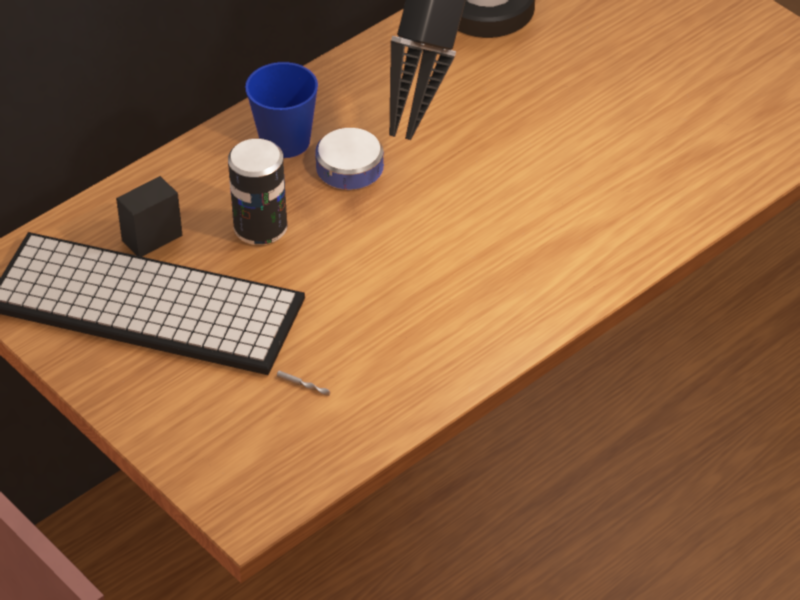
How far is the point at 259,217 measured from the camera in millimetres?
2846

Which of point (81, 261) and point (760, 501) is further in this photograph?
point (760, 501)

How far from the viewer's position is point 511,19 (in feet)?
10.288

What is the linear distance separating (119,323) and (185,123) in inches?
29.97

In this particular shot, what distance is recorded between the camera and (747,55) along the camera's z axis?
3.122 metres

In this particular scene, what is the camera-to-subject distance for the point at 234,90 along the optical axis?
11.526ft

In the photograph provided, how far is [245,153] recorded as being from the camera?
2.820 m

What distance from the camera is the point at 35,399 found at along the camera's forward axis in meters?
3.593

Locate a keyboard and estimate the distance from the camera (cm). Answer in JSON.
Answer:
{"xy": [148, 302], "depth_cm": 279.6}

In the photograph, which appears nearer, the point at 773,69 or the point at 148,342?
the point at 148,342

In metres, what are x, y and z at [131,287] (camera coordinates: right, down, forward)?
(-0.320, -0.015, 2.816)

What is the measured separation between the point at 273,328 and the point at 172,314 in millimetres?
123

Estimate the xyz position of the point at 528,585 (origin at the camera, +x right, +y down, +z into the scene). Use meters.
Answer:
(0.200, 0.443, 3.673)

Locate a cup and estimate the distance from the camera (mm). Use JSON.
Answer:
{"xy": [283, 105], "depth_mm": 3015}

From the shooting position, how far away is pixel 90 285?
281.7 cm

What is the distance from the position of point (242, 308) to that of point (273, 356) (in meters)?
0.083

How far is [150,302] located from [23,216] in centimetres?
61.2

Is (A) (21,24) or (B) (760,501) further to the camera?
(B) (760,501)

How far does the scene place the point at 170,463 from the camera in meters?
2.645
